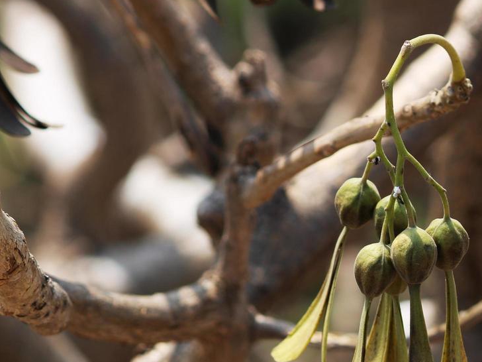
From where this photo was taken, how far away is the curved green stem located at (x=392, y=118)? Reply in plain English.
The z-distance from the camera to the curved green stem located at (x=392, y=118) is 26.1 cm.

